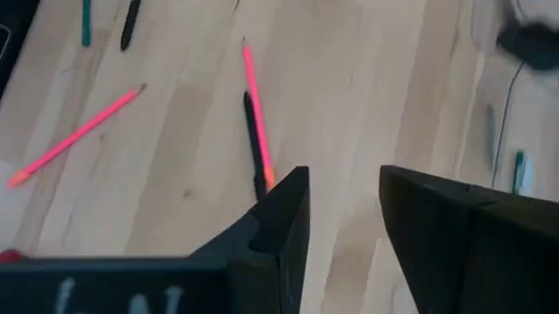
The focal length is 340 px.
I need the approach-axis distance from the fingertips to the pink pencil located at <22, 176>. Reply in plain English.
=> Only counting the approach direction, the pink pencil located at <22, 176> is forward of the fingertip plane by 244 millimetres.
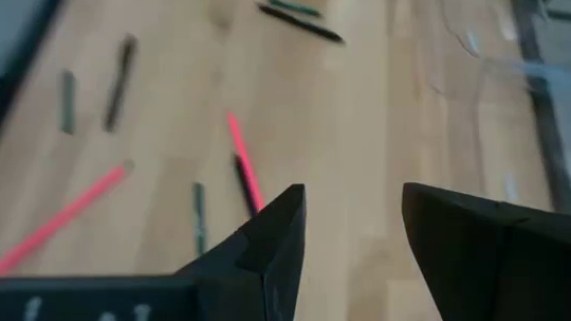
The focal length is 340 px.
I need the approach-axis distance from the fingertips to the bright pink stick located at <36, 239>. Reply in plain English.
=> Only counting the approach direction, the bright pink stick located at <36, 239> is forward of the fingertip plane by 206 millimetres.
